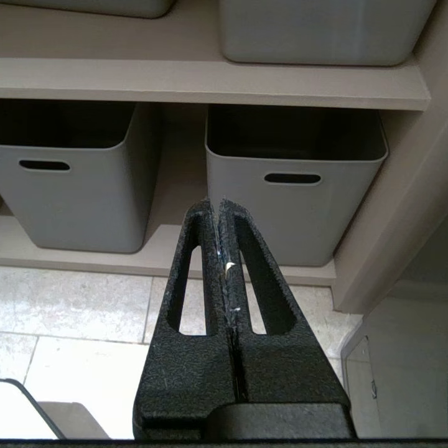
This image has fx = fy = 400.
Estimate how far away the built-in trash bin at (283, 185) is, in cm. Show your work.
True size ~ 23.0 cm
Opposite edges: (207, 183), (367, 188)
Size in pixels = sqrt((367 - 207)**2 + (188 - 183)**2) = 160 px
Distance from the camera = focal length * true size / size in pixels = 400 * 23.0 / 160 = 57.5 cm
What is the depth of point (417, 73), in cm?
47.0
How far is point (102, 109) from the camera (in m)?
0.84
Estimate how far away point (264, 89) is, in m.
0.47
